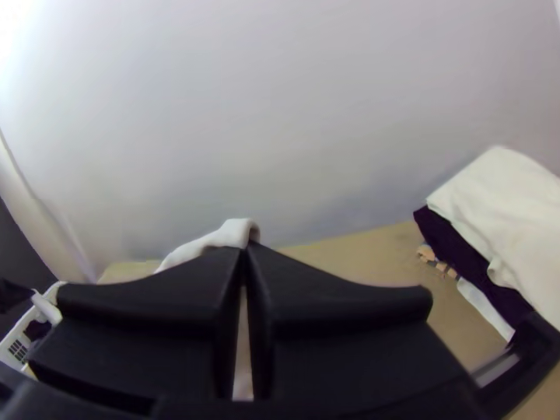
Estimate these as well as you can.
Work out how far the point at (x=432, y=36) is from the point at (x=33, y=115). I need it in inches. Round it.
Answer: Straight line: 45 inches.
Estimate depth: the point at (x=432, y=36). I need it in inches. Round it.
Answer: 14 inches or so.
Report the depth value at the point at (x=168, y=113). I need it in inches. Round it.
Answer: Depth: 21 inches.
From where this photo was taken, how far away is the point at (x=466, y=159) in inches? Round it.
Answer: Somewhere near 18 inches.
What's the as-the-crow-flies distance from the point at (x=466, y=159) to the point at (x=216, y=152) in inches? Round it.
Answer: approx 22 inches
